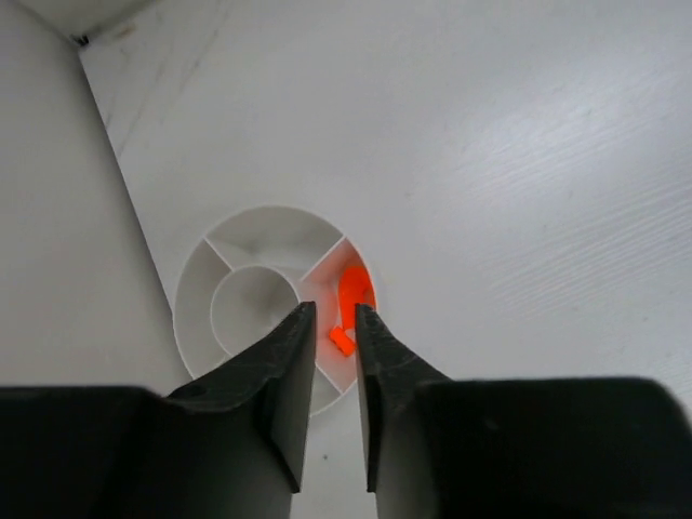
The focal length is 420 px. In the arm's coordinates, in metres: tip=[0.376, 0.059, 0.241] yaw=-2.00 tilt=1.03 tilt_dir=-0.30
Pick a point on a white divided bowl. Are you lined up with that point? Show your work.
White divided bowl: at (236, 303)
Where the gripper would land, going straight down: (399, 316)
Error right in the image ≈ -0.106 m
Error up in the image ≈ 0.010 m
Image right, in the arm's axes = (cos(yaw), sin(yaw)) = (cos(-2.00), sin(-2.00)) = (-0.416, -0.909)
Image up, in the arm's axes = (-sin(yaw), cos(yaw)) = (0.909, -0.416)
Move = error right × image right + error up × image up = -0.106 × (-0.416, -0.909) + 0.010 × (0.909, -0.416) = (0.053, 0.092) m
Target = tip + move = (0.376, 0.059) + (0.053, 0.092) = (0.429, 0.151) m
Distance to move = √(0.053² + 0.092²) = 0.106 m
Lined up (within 0.02 m)? 0.106 ≥ 0.02, so no
